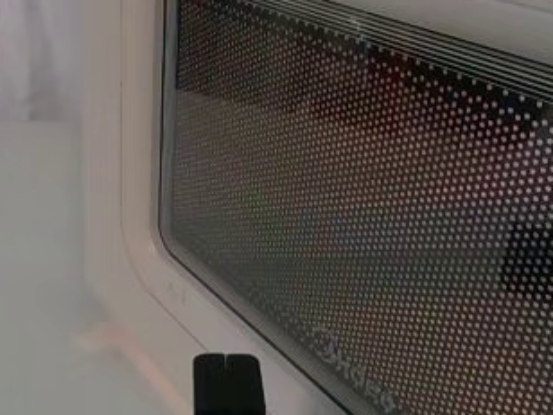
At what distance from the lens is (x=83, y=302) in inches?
15.56

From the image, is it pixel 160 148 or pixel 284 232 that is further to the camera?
pixel 160 148

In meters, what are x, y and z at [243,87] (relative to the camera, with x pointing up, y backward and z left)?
(0.040, -0.234, 0.011)

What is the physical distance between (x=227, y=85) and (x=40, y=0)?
0.461m

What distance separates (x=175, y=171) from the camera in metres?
0.279

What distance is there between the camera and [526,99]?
15.9 centimetres

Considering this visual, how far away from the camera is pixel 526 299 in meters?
0.173

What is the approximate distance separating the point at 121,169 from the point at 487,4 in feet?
0.636

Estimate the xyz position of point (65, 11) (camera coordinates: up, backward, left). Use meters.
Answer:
(0.184, -0.637, 0.198)

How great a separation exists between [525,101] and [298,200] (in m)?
0.084

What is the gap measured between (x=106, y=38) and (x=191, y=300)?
11.4 cm

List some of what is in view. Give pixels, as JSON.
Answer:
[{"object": "glass", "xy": [376, 211]}]

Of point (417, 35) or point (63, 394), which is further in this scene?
point (63, 394)

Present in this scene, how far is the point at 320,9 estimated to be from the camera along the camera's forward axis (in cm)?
19.7

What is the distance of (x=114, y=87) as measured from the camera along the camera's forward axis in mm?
294

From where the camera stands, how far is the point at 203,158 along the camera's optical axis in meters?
0.261

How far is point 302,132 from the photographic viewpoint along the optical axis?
0.216 metres

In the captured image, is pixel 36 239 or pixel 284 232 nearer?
pixel 284 232
